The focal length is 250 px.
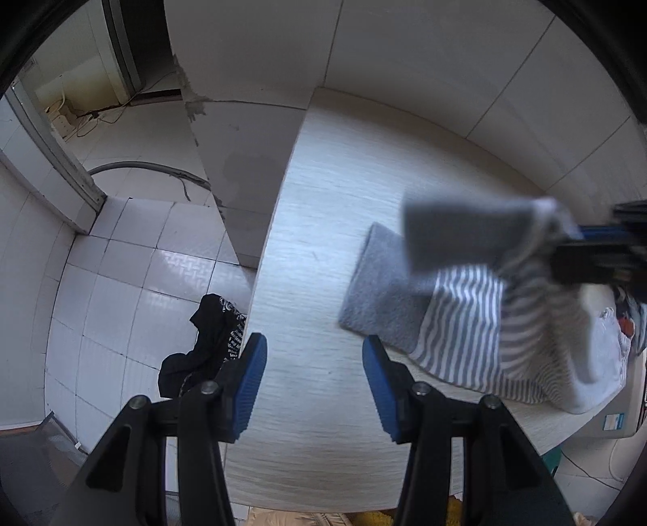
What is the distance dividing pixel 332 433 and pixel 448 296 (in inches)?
5.12

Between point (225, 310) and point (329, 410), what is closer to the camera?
point (329, 410)

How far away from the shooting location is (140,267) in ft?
3.193

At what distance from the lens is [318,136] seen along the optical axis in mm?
207

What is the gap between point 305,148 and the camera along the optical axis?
0.200 metres

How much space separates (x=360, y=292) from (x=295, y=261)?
0.047 metres

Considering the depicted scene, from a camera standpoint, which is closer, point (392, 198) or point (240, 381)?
point (240, 381)

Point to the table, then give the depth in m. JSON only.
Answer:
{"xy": [307, 251], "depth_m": 0.170}

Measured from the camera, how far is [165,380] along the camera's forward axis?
2.579 feet

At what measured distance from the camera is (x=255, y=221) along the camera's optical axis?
1.948ft

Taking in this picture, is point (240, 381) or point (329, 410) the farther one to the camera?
point (329, 410)

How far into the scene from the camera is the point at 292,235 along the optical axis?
0.565ft

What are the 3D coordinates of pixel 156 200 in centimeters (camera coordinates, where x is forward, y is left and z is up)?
(108.1, 83.4, 41.0)

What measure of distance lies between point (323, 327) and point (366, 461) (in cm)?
9.8

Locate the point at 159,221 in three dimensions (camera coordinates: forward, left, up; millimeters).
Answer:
(1047, 766, 280)

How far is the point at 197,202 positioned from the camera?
3.551 ft

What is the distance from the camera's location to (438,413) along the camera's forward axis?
62mm
